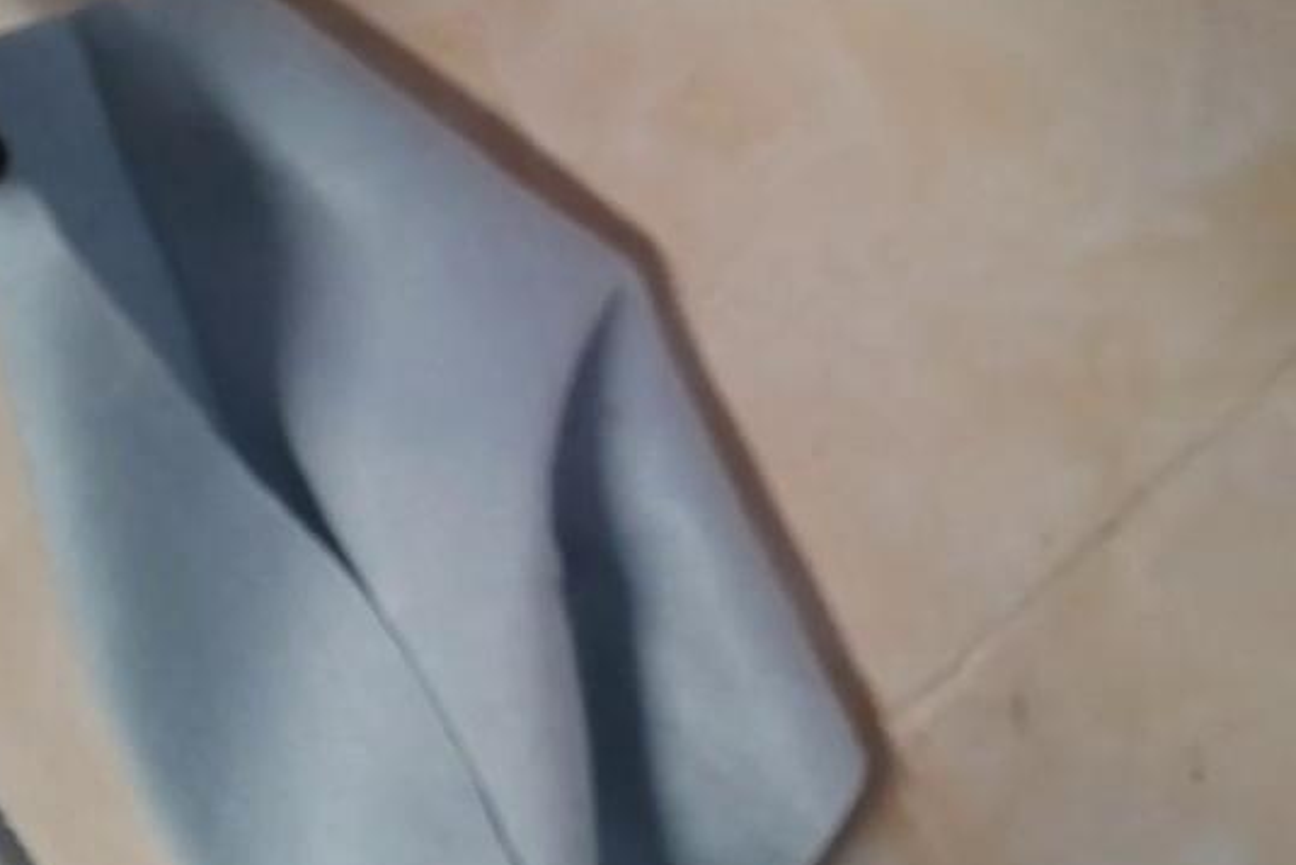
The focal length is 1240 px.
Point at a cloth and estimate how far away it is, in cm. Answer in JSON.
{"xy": [468, 699], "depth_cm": 10.3}
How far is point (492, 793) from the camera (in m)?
0.102
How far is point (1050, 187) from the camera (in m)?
0.095
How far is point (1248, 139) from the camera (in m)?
0.089
